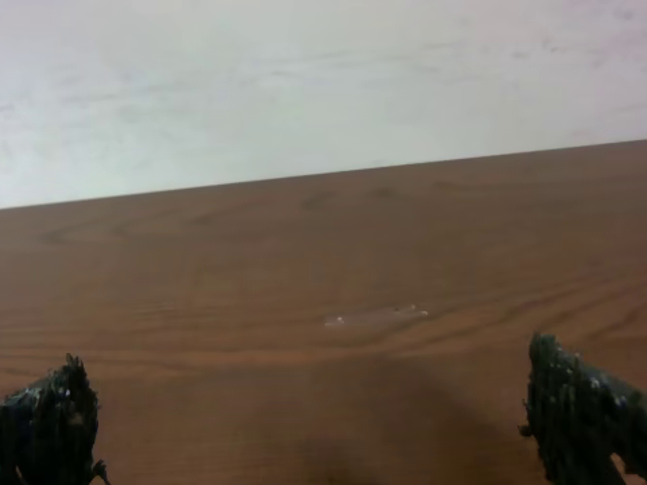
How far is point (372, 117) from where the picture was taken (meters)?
Close to 0.578 meters.
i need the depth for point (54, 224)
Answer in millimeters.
Depth: 553 millimeters.
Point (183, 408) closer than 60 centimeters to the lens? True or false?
True
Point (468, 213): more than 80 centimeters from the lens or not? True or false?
False
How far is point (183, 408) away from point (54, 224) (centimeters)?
About 39.1 centimeters.
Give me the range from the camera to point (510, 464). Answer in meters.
About 0.246 meters.
